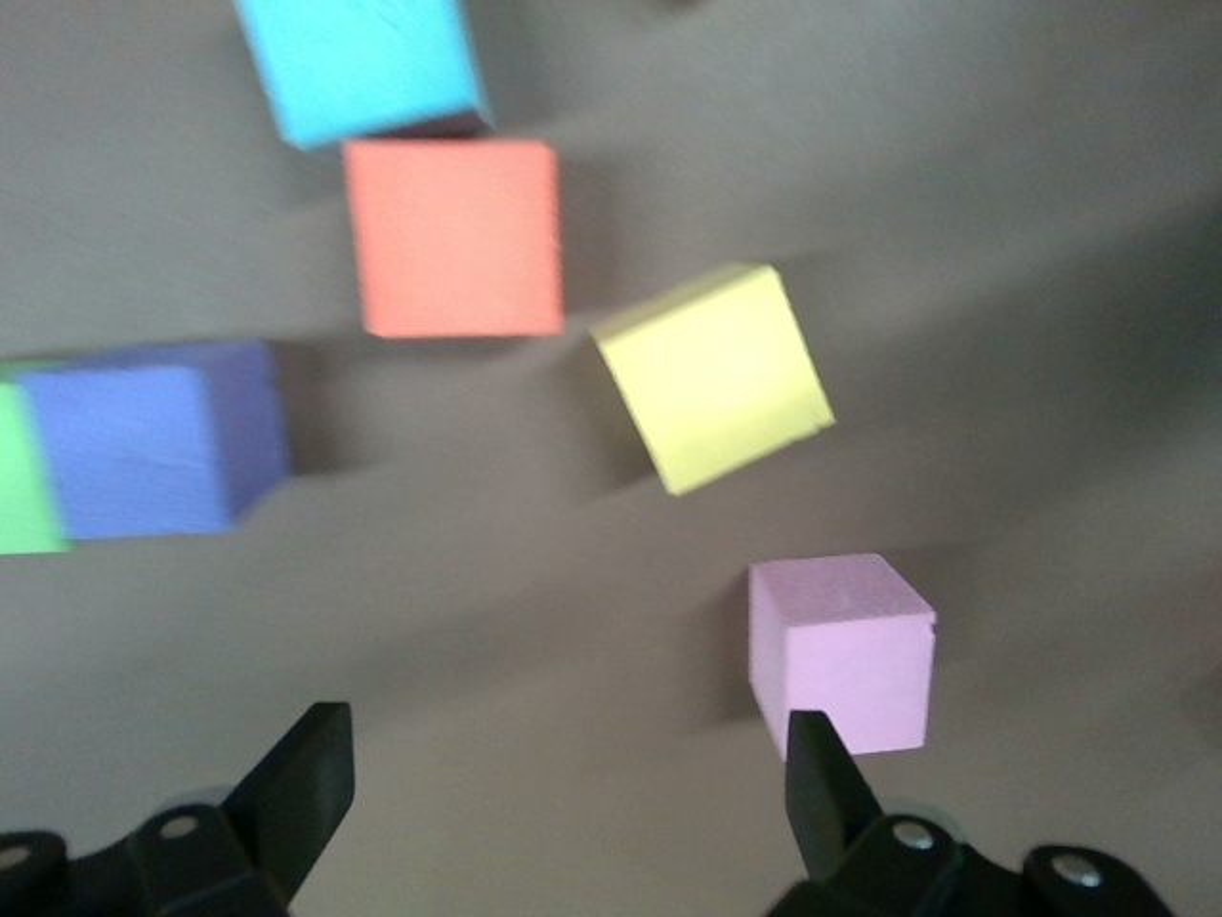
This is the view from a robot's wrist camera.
Query: If the robot picked up the purple block @ (163, 438), would it need to carry it left or right to reach the yellow cube @ (711, 363)?
Result: right
Query: Would the gripper, opening to 2 in, be too small for the orange cube @ (455, 218)?
Result: yep
Query: Toward which side of the frame must the yellow cube @ (711, 363) be moved to get to the orange cube @ (455, 218)? Say left or right.
Result: left
Query: Taking the orange cube @ (455, 218) as the fixed target, in which direction, right or left, must the pink block @ (842, 631) travel within the frame?
Result: left
Query: When the orange cube @ (455, 218) is moved to the purple block @ (163, 438), is the motion up or down in the image?
Result: down
